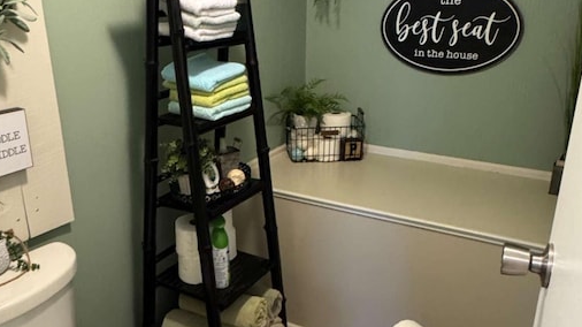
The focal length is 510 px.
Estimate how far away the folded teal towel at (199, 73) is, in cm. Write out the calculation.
Edge pixels: (164, 66), (236, 78)
Actual size ≈ 22.5 cm
Size in the image = √((236 - 164)² + (78 - 66)²) = 73 px
Distance from the camera = focal length × actual size / size in the image = 510 × 22.5 / 73 = 157.2 cm
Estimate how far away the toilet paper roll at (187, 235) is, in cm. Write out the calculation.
Edge pixels: (182, 215), (186, 254)
Actual size ≈ 12.7 cm
Size in the image = √((186 - 182)² + (254 - 215)²) = 39 px
Distance from the camera = focal length × actual size / size in the image = 510 × 12.7 / 39 = 166.1 cm
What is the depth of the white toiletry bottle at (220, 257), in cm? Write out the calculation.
Edge pixels: (218, 217), (224, 289)
Actual size ≈ 23.7 cm
Size in the image = √((224 - 218)² + (289 - 217)²) = 72 px
Distance from the camera = focal length × actual size / size in the image = 510 × 23.7 / 72 = 167.9 cm
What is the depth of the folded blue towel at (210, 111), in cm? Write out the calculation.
Edge pixels: (168, 110), (250, 105)
Actual size ≈ 25.5 cm
Size in the image = √((250 - 168)² + (110 - 105)²) = 82 px
Distance from the camera = focal length × actual size / size in the image = 510 × 25.5 / 82 = 158.6 cm
